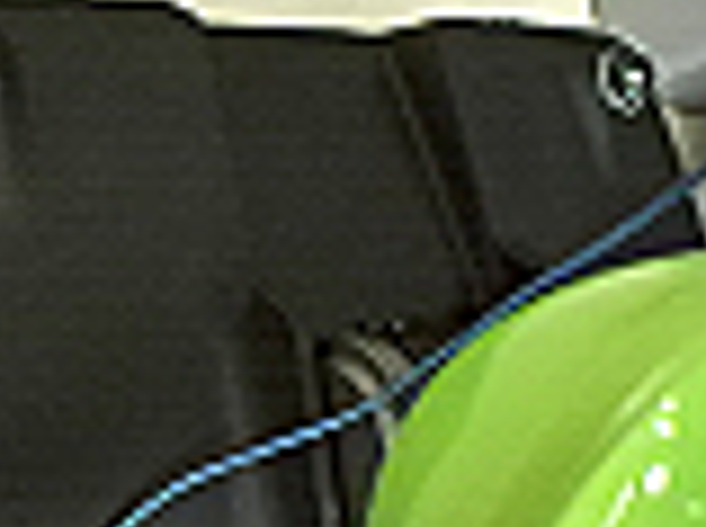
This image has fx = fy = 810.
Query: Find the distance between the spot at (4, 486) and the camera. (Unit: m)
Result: 0.382 metres
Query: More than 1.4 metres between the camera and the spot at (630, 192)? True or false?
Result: False
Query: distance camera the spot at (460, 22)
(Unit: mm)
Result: 662 millimetres
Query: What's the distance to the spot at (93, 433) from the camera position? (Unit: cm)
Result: 40.9 centimetres
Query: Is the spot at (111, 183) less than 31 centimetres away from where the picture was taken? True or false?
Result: False
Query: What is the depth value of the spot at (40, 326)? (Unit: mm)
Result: 417 millimetres
